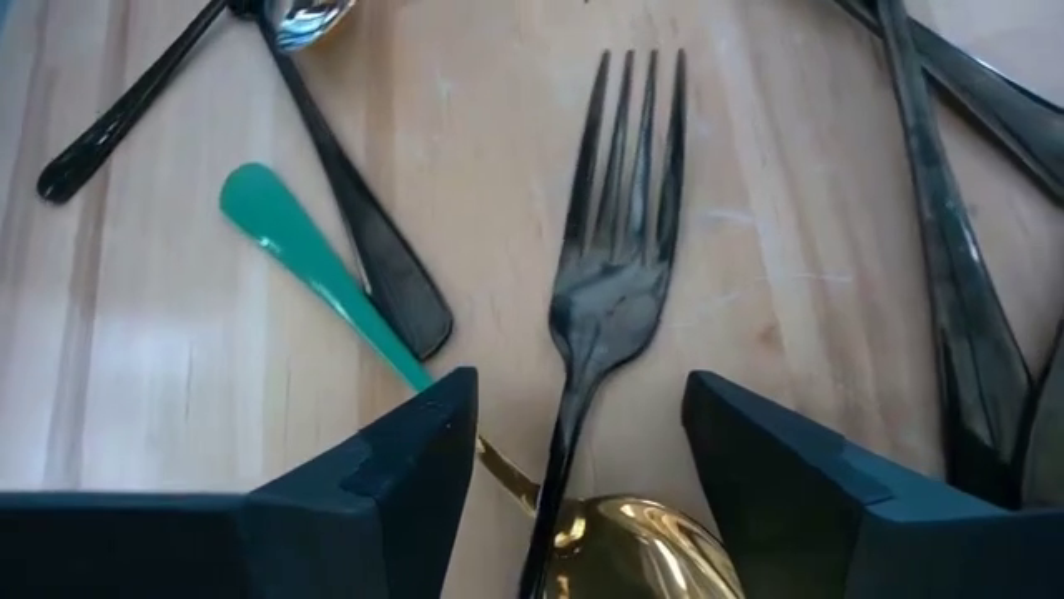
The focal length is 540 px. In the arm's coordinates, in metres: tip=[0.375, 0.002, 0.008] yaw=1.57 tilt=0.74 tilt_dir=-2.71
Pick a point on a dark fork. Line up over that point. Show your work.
Dark fork: at (614, 283)
Spot straight below the gripper: (597, 403)
Error right in the image ≈ 0.006 m
Error up in the image ≈ 0.027 m
Image right, in the arm's axes = (cos(yaw), sin(yaw)) = (cos(1.57), sin(1.57)) = (0.001, 1.000)
Image up, in the arm's axes = (-sin(yaw), cos(yaw)) = (-1.000, 0.001)
Move = error right × image right + error up × image up = 0.006 × (0.001, 1.000) + 0.027 × (-1.000, 0.001) = (-0.027, 0.006) m
Goal = tip + move = (0.375, 0.002) + (-0.027, 0.006) = (0.348, 0.008) m
Length of the move = √((-0.027)² + 0.006²) = 0.028 m
Already lined up (within 0.02 m)? 0.028 ≥ 0.02, so no
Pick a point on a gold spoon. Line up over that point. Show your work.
Gold spoon: at (640, 549)
Spot straight below the gripper: (597, 403)
Error right in the image ≈ 0.008 m
Error up in the image ≈ -0.028 m
Image right, in the arm's axes = (cos(yaw), sin(yaw)) = (cos(1.57), sin(1.57)) = (0.001, 1.000)
Image up, in the arm's axes = (-sin(yaw), cos(yaw)) = (-1.000, 0.001)
Move = error right × image right + error up × image up = 0.008 × (0.001, 1.000) + (-0.028) × (-1.000, 0.001) = (0.028, 0.008) m
Goal = tip + move = (0.375, 0.002) + (0.028, 0.008) = (0.403, 0.010) m
Length of the move = √(0.028² + 0.008²) = 0.029 m
Already lined up (within 0.02 m)? 0.029 ≥ 0.02, so no
